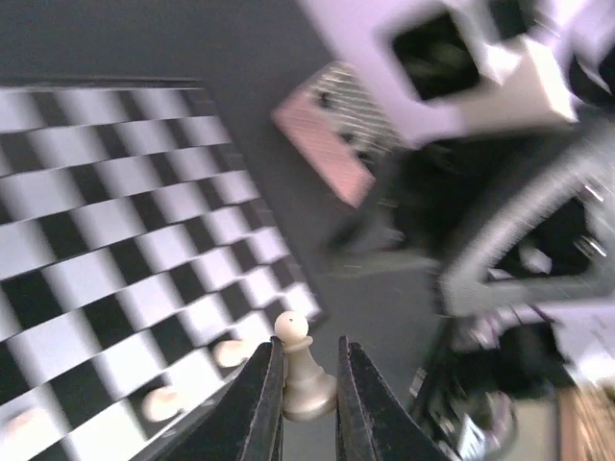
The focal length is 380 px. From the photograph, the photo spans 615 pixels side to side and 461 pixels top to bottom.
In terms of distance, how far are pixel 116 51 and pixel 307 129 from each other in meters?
0.221

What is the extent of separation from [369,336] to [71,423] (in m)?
0.305

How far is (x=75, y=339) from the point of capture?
8.94 inches

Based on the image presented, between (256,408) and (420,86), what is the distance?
170 millimetres

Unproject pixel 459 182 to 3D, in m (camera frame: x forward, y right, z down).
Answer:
(0.187, 0.075, -0.025)

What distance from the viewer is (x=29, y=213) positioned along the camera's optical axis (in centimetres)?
23.7

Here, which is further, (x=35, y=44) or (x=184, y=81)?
(x=184, y=81)

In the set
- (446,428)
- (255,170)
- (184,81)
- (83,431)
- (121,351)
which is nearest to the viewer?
(83,431)

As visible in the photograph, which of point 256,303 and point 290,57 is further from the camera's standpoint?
point 290,57

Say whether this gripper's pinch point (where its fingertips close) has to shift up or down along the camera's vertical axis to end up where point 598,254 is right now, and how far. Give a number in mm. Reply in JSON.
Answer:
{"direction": "up", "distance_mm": 25}

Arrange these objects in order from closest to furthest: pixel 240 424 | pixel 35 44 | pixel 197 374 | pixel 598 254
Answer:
pixel 240 424 → pixel 598 254 → pixel 197 374 → pixel 35 44

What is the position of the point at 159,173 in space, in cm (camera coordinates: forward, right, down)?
(31.2, -12.5, -5.0)

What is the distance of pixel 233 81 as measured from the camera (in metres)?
0.451

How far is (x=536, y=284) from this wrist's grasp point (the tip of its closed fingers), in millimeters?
90

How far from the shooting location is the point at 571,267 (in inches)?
5.63

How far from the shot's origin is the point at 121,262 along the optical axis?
264 mm

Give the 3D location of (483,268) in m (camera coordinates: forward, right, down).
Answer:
(0.125, 0.058, 0.012)

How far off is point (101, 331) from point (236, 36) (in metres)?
0.412

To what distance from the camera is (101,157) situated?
0.930 feet

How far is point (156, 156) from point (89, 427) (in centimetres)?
20.5

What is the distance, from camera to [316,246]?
43.7cm

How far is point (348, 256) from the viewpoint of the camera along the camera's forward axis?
175 millimetres

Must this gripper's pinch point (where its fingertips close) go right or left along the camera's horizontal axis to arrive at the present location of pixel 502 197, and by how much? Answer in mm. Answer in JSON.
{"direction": "right", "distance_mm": 65}

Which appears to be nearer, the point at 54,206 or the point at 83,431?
the point at 83,431

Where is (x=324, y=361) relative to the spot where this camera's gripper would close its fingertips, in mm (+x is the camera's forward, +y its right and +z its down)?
(280, 15, 95)

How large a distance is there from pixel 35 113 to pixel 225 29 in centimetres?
29.5

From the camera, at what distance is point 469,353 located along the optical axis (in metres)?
0.503
